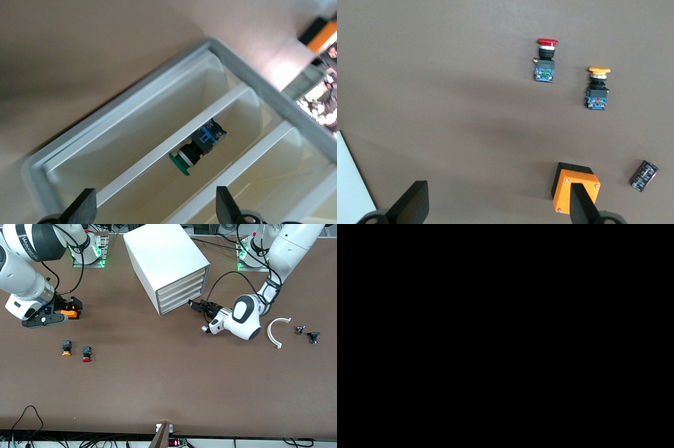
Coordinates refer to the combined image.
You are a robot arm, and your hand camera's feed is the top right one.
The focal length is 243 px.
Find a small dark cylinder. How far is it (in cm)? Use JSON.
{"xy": [644, 175], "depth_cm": 50.2}
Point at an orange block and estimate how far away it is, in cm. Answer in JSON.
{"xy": [564, 192], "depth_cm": 46.2}
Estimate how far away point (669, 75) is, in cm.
47.4
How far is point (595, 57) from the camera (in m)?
0.465
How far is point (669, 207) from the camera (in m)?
0.538
